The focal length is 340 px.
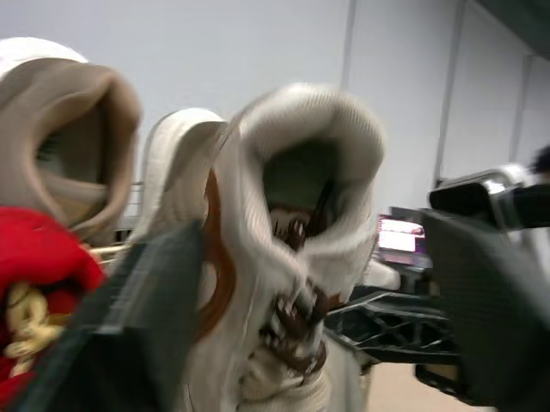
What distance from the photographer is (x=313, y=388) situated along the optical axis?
0.11 m

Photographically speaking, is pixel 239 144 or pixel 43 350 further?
pixel 43 350

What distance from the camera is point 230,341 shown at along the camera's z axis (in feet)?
0.32

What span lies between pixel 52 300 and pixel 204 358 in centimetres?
7.5

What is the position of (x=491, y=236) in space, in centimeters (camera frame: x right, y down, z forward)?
(4.7, 0.7, 7.3)

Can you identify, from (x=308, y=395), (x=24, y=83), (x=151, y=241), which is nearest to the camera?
(x=151, y=241)

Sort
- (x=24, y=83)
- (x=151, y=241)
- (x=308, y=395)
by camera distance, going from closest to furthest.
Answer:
1. (x=151, y=241)
2. (x=308, y=395)
3. (x=24, y=83)

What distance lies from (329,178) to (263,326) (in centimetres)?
4.7

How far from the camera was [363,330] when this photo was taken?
0.12 meters

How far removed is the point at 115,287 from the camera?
62 millimetres

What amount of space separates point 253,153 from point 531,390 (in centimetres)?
7.5

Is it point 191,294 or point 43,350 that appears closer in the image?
point 191,294

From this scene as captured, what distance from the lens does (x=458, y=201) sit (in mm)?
175

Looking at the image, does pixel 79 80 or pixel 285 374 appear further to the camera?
pixel 79 80

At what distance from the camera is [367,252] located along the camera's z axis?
0.10m

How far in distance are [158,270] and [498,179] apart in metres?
0.16

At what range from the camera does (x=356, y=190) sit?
9.9 centimetres

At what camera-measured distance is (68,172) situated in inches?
8.56

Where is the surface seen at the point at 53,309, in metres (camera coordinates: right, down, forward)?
(-0.089, 0.042, 0.131)

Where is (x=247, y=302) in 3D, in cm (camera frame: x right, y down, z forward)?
(-0.8, 2.7, 9.3)

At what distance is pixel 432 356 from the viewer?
0.12m

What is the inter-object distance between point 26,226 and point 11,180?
5.2cm
